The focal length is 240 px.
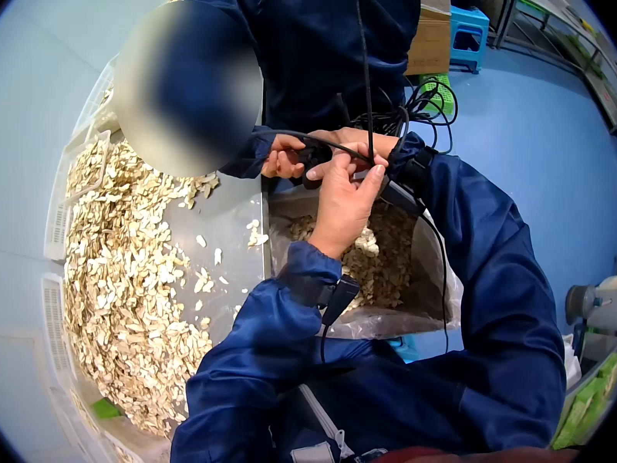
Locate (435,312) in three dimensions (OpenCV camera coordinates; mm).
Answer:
(319, 204, 508)

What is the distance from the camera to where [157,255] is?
0.54 meters

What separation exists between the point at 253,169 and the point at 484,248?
0.40 metres

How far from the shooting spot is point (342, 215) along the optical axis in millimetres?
267

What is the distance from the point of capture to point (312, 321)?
0.27 m

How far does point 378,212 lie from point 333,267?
626 mm

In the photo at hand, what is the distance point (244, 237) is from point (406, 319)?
40.1cm

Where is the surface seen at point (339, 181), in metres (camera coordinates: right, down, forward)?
(0.036, -0.058, 0.272)

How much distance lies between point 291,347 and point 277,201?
49.2 cm

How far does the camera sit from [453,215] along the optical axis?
0.838ft

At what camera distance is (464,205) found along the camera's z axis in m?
0.25

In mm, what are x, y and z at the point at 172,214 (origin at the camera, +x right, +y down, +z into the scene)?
(-363, -43, 560)

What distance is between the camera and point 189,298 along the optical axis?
0.51 m

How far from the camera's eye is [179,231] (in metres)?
0.55

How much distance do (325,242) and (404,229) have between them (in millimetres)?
697

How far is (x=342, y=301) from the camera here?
29.6cm

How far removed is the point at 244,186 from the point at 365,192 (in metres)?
0.33

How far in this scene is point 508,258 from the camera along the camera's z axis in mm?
191
